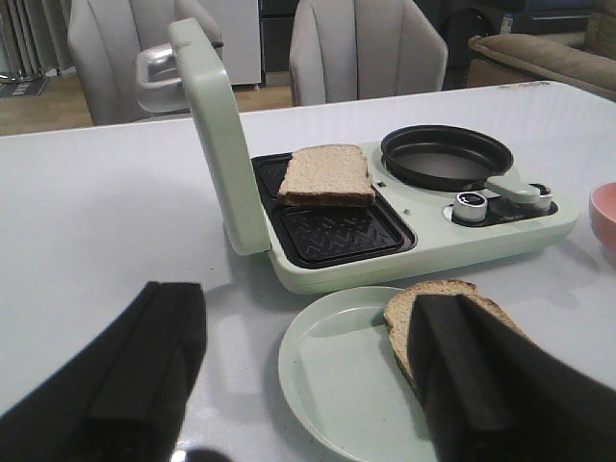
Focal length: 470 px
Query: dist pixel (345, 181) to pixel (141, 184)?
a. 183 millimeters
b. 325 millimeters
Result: b.
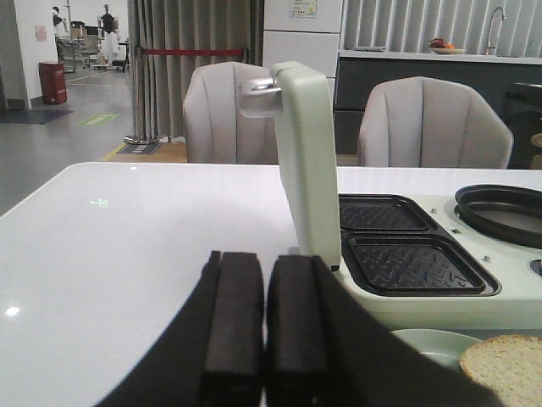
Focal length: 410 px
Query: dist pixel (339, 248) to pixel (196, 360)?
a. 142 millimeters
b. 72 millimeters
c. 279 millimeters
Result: c.
